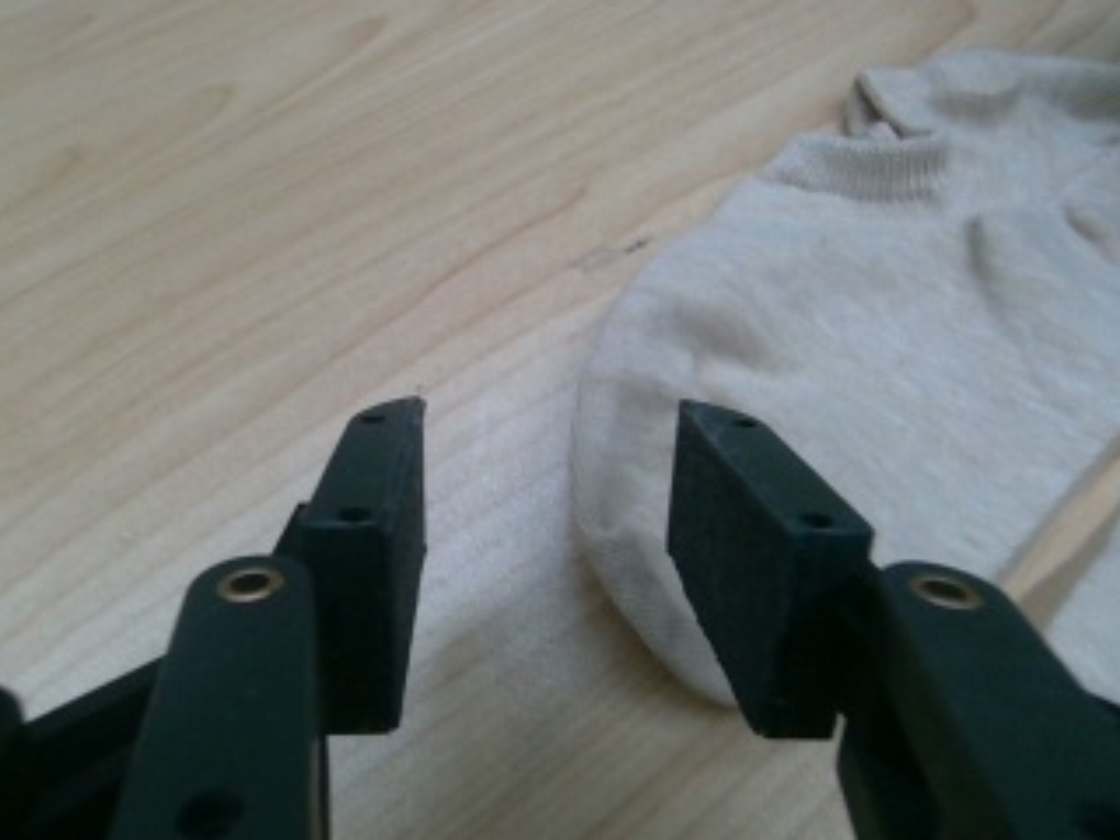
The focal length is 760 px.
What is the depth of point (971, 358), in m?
0.146
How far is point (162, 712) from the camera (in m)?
0.053
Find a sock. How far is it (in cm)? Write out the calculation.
Position in the image: (925, 295)
Edge pixels: (753, 177), (1049, 509)
Size in pixels = sqrt((1049 - 753)^2 + (509 - 177)^2) = 445 px
True size ≈ 9.1 cm
Distance from the camera = focal length * true size / size in pixels = 760 * 9.1 / 445 = 15.5 cm
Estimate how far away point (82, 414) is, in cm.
15.3
